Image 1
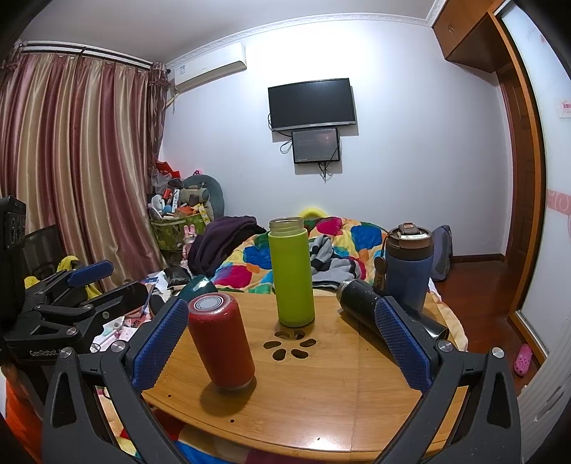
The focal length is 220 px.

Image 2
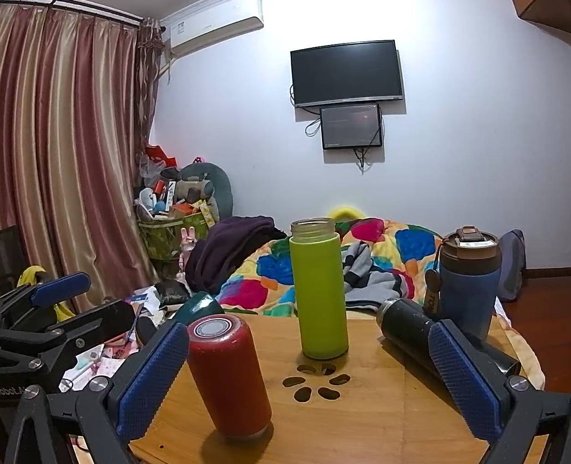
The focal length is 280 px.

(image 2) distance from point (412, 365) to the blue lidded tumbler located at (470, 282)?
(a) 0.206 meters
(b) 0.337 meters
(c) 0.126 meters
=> (c)
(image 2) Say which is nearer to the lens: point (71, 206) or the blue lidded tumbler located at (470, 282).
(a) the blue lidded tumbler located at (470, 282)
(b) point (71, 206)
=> (a)
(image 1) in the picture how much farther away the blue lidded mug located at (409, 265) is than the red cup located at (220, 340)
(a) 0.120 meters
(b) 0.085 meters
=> (b)
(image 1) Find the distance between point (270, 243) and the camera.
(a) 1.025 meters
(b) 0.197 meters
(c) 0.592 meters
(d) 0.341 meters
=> (d)
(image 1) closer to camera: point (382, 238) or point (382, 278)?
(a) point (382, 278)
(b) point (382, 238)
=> (a)
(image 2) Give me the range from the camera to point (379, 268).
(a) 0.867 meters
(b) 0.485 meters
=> (a)
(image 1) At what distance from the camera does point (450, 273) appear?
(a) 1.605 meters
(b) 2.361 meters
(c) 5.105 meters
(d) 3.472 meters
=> (a)
